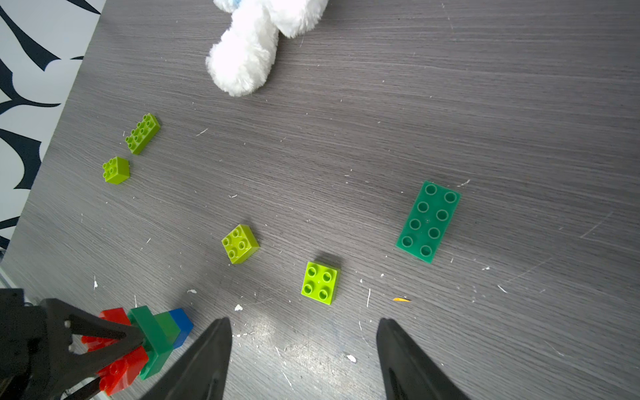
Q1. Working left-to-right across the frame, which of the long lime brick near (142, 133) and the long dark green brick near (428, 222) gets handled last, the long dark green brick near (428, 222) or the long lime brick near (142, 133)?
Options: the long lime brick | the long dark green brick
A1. the long dark green brick

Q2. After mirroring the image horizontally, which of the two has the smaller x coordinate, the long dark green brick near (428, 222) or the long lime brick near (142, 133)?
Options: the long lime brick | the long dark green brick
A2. the long dark green brick

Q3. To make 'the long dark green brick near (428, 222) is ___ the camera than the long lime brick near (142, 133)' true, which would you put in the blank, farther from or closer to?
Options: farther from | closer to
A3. closer to

